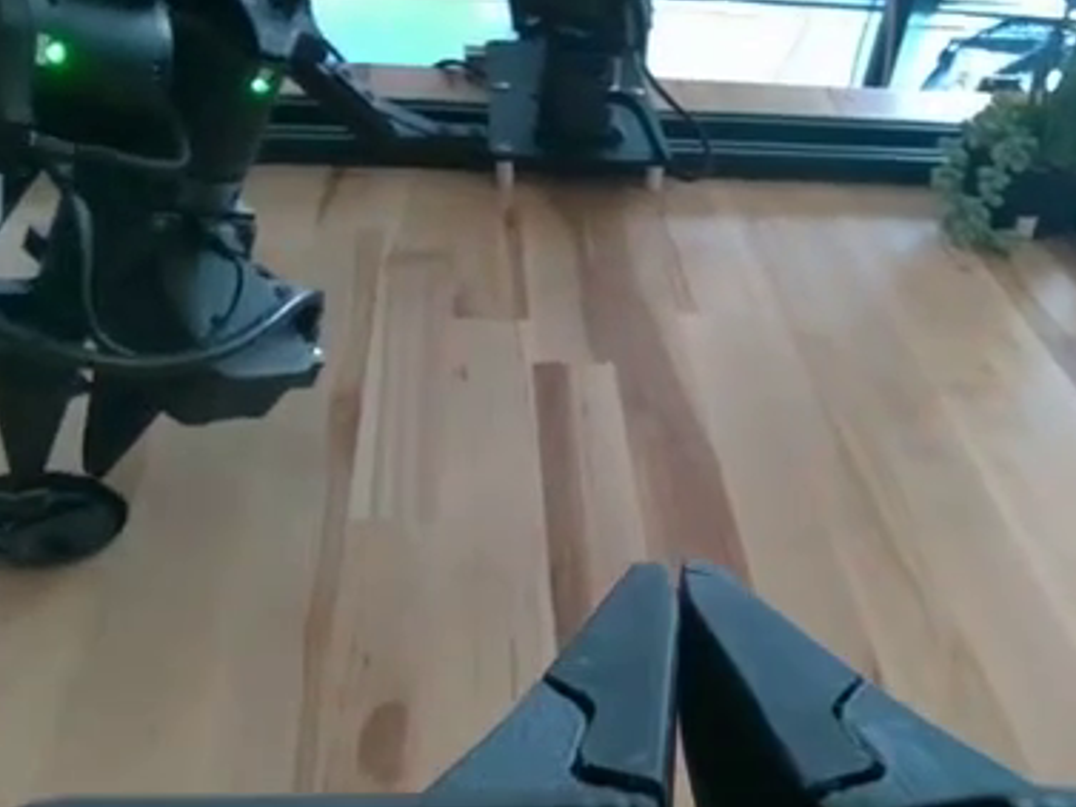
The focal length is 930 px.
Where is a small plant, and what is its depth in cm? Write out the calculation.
Location: (1063, 135)
Endpoints: (1001, 91), (1065, 192)
Span in pixels = √((1065 − 1001)² + (192 − 91)²) = 120 px
True span ≈ 8.2 cm
Distance from the camera = focal length × true span / span in pixels = 930 × 8.2 / 120 = 63.5 cm
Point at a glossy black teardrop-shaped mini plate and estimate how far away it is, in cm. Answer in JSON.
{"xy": [41, 523], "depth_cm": 37.9}
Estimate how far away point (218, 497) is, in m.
0.414
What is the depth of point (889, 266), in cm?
61.8
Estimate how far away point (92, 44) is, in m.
0.269
